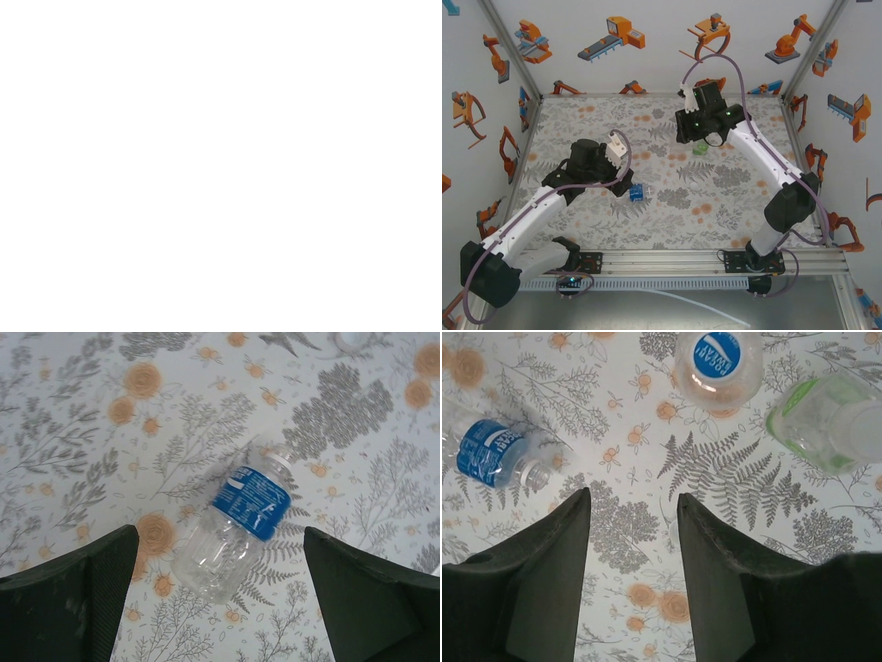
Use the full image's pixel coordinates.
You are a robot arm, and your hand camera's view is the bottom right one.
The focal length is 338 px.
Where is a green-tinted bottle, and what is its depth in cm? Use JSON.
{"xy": [837, 423], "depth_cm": 18.0}
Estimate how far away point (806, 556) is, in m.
0.34
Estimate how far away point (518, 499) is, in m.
0.40
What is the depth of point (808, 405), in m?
0.21
